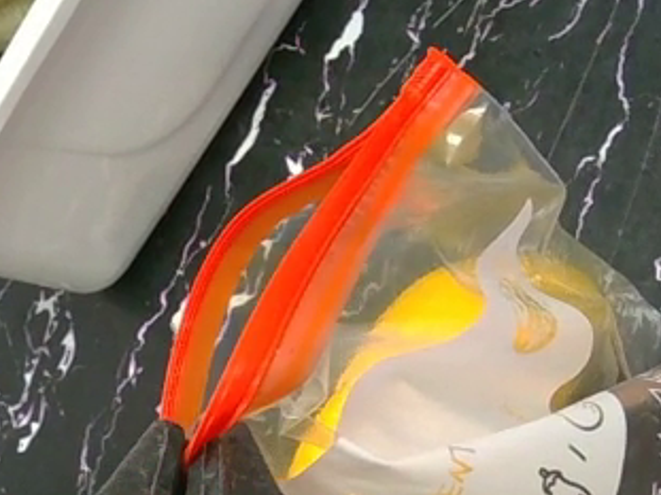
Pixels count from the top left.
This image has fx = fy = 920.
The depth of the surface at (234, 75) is 47.2 cm.
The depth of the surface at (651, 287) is 35.3 cm.
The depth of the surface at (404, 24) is 45.1 cm.
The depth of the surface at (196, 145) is 47.9 cm.
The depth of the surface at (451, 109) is 18.1 cm.
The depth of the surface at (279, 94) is 48.2 cm.
